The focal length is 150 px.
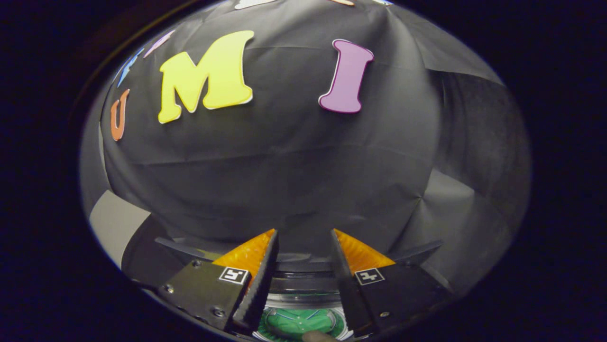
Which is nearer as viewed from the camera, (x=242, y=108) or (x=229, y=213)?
(x=242, y=108)

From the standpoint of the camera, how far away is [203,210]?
0.541 meters

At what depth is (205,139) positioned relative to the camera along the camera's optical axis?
1.267ft

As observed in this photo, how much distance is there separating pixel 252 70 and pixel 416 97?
51.3 cm

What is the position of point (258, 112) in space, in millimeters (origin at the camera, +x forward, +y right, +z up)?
(381, -137, 193)

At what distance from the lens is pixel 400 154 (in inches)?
17.82

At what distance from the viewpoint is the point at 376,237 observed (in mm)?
612

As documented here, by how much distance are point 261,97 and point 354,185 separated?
0.467m

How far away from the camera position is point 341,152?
49.4 centimetres

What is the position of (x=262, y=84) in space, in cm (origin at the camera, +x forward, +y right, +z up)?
(33.5, -12.2, 27.7)

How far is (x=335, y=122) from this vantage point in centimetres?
43.7

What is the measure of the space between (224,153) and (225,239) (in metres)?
0.569

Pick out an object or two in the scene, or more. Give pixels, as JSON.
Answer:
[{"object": "washing machine", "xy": [303, 289]}, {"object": "green agitator disc", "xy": [298, 320]}]

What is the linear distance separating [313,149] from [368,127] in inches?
7.97

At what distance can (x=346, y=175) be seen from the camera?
1.770 ft

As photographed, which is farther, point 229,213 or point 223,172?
point 229,213

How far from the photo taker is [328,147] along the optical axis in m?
0.479

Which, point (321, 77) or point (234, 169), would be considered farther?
point (234, 169)
